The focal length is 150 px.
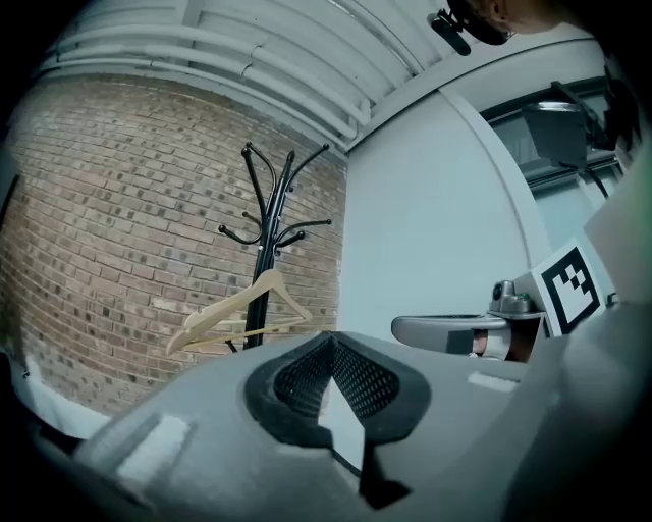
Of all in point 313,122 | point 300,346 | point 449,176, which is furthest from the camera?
point 313,122

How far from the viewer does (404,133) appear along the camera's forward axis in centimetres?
86.5

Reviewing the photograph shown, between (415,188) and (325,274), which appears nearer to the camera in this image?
(415,188)

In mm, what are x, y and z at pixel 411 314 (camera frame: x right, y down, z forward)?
(382, 256, 626)

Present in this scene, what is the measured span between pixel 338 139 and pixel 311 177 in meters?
0.439

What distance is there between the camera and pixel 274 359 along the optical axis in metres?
0.070

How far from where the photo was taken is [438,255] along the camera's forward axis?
0.590 meters

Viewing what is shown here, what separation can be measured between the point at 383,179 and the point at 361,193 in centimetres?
20.9

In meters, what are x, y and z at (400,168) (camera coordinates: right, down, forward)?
(0.475, -0.580, 0.853)

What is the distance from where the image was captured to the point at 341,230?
3.812 feet

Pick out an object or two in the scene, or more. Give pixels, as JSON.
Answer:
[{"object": "hanger", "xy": [239, 316]}]

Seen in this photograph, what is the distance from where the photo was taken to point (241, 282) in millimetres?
701

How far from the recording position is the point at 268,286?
0.346 meters

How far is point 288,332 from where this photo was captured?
0.800 m

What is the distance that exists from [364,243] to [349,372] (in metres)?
0.940

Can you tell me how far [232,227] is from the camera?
70.6cm

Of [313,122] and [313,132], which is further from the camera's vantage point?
[313,132]

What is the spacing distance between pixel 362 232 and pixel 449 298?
65.5cm
